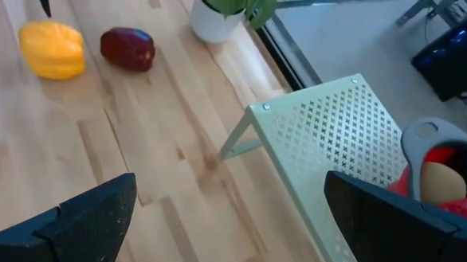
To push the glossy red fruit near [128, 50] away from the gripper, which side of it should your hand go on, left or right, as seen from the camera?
Right
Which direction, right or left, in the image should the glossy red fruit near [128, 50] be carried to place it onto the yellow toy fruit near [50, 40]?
Left
